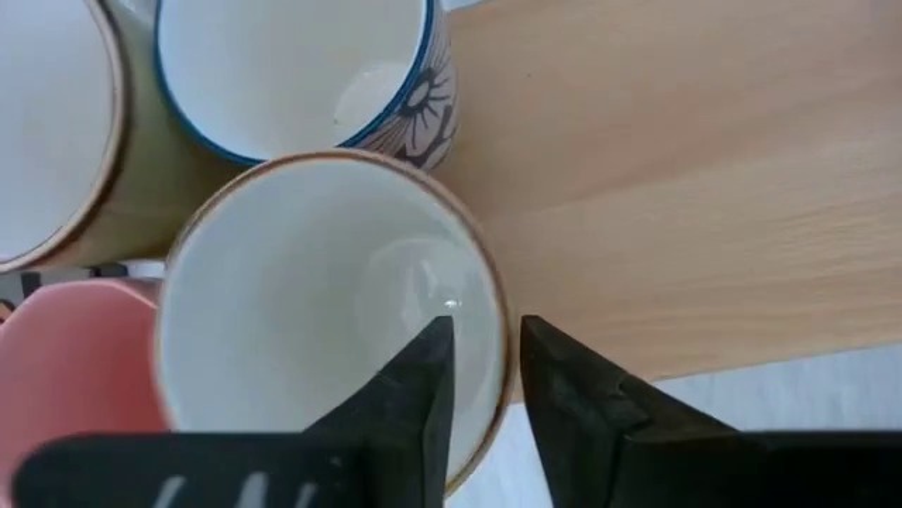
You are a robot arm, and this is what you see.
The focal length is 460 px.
Am I to the right of the pink mug at [78, 374], meaning I should slide left? Answer: Yep
How far does the hand need to go straight ahead to be even with the pink mug at [78, 374]? Roughly is fine. Answer: Roughly 4 cm
The pink mug at [78, 374] relative to the end effector axis, up/down, as seen from the wrist camera? Roughly is fine. Answer: 4 cm down
